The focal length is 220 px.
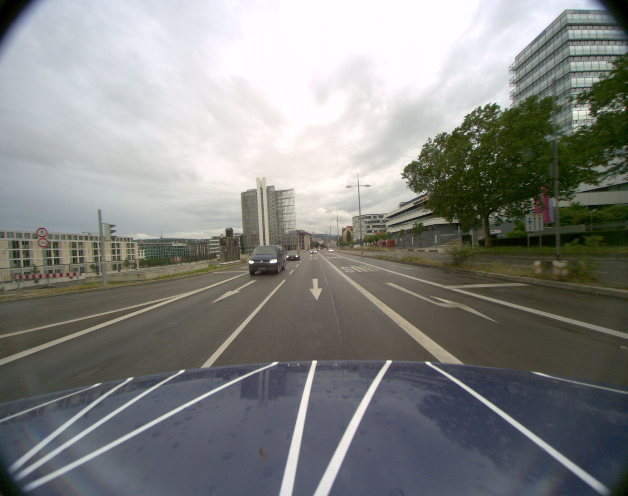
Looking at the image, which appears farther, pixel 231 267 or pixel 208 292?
pixel 231 267

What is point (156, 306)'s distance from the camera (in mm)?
7222

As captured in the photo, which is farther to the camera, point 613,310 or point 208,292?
point 208,292

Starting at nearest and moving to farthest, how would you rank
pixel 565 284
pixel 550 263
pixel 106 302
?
pixel 565 284
pixel 106 302
pixel 550 263

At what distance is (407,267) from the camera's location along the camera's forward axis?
18.1 metres

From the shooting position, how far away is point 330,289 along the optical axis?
10.7m

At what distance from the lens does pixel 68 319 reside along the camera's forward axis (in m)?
6.11

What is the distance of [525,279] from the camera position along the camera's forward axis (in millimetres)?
8246

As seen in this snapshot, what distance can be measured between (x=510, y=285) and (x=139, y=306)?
529 inches

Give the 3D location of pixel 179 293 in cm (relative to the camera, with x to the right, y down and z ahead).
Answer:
(-583, 184, 950)

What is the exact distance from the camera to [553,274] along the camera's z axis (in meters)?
7.29

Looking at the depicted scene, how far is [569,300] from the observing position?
6.55m

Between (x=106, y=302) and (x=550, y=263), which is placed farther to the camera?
(x=550, y=263)

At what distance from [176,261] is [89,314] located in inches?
1008

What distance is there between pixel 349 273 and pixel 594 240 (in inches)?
978

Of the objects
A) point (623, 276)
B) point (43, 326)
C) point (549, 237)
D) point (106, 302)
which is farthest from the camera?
point (549, 237)

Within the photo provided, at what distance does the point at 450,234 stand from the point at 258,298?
76.4 m

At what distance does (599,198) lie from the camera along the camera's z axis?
131 ft

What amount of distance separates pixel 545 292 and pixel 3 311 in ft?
61.0

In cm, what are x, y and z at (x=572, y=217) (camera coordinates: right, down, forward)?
(3545, -448, 3039)

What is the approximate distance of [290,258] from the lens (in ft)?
101

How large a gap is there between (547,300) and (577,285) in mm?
865

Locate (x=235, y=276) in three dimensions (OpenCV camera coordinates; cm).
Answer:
(-535, 175, 1478)
